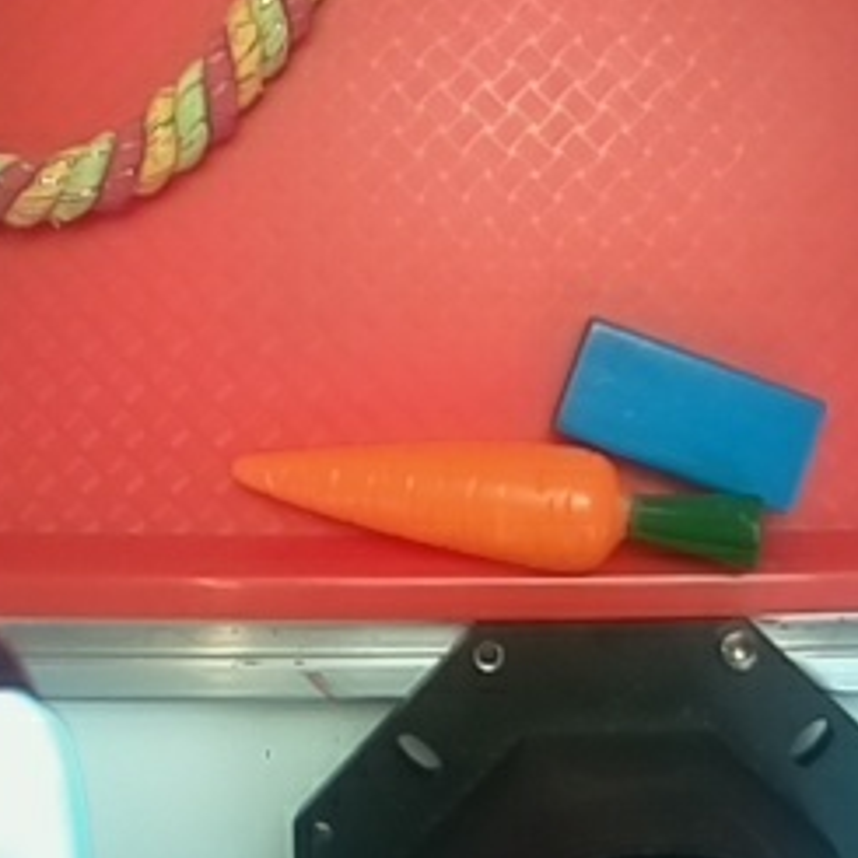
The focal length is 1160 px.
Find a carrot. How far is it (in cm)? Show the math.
Location: (460, 502)
Opposite edges: (295, 507), (754, 507)
Apparent size = 754 - 295 = 459 px
Real size ~ 11.0 cm
Distance = focal length * real size / apparent size = 1160 * 11.0 / 459 = 27.8 cm
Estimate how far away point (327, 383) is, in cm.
29.0
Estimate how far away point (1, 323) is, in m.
0.29
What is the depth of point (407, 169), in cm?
29.5
